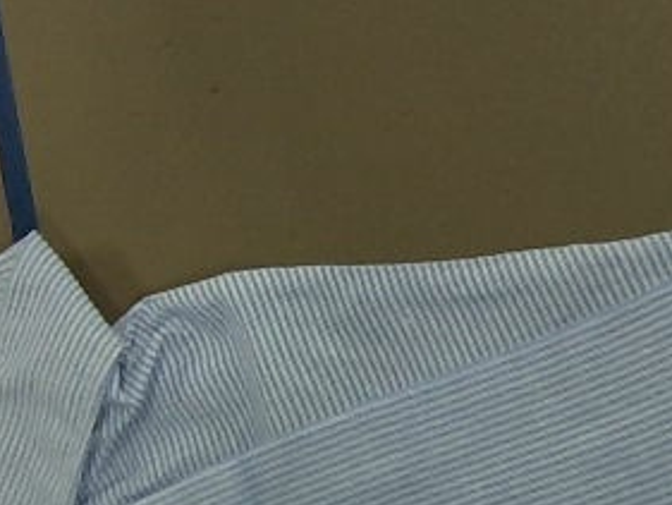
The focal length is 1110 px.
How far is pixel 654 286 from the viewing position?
293 millimetres

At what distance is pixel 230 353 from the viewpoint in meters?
0.337

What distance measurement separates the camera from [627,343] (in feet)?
0.967

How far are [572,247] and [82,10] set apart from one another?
17.1 cm

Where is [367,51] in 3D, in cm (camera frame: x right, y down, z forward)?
(0.9, -5.8, 32.6)

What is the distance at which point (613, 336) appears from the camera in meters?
0.296

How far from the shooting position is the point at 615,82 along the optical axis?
0.300 metres

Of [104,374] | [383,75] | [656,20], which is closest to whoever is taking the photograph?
[656,20]

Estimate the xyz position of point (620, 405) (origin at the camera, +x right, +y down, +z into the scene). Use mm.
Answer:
(78, 42, 295)

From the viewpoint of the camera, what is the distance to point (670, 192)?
0.964 ft

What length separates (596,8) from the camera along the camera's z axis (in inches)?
11.90

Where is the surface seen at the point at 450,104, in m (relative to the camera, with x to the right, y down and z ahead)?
(0.033, -0.042, 0.316)

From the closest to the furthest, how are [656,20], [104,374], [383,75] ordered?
[656,20], [383,75], [104,374]

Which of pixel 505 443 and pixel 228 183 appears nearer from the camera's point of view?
pixel 505 443

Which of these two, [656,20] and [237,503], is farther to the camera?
[237,503]

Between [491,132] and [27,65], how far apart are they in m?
0.153

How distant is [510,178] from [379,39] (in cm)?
5.6

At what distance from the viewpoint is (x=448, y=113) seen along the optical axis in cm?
31.7

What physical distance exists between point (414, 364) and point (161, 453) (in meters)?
0.088

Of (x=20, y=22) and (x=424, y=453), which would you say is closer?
(x=424, y=453)

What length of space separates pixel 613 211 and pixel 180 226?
132mm

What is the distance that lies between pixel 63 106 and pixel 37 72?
0.047 feet

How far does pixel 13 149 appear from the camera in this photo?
36.8 cm
